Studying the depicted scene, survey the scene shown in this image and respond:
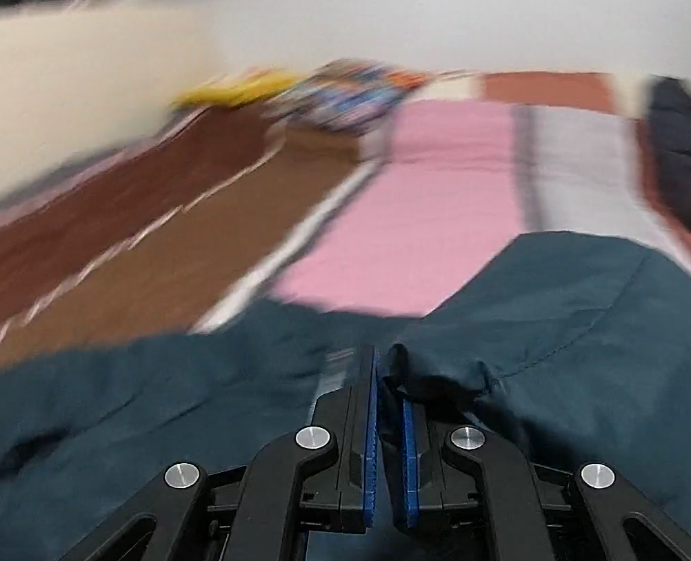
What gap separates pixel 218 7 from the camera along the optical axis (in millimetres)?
1472

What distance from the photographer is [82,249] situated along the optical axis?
2.177 feet

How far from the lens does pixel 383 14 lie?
1305 millimetres

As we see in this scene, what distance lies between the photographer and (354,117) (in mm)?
1107

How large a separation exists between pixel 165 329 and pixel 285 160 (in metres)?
0.76

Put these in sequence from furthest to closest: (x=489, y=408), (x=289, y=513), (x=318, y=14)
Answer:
(x=318, y=14)
(x=489, y=408)
(x=289, y=513)

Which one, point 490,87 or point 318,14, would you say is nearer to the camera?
point 490,87

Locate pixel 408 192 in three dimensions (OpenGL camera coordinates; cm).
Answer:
(13.3, 18.6, -86.8)

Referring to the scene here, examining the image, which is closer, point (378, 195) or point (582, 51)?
point (378, 195)

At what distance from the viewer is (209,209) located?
2.667ft

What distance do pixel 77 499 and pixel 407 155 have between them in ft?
3.41

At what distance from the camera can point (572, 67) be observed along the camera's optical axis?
1174 mm

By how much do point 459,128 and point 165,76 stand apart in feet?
3.61

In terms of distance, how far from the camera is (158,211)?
2.644 feet

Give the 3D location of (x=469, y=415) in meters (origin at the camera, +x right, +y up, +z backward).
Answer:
(0.027, -0.030, -0.086)

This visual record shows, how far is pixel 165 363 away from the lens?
0.39 m

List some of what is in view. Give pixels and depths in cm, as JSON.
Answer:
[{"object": "blanket", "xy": [448, 160], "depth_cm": 104.5}]

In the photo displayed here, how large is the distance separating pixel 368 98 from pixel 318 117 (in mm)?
155
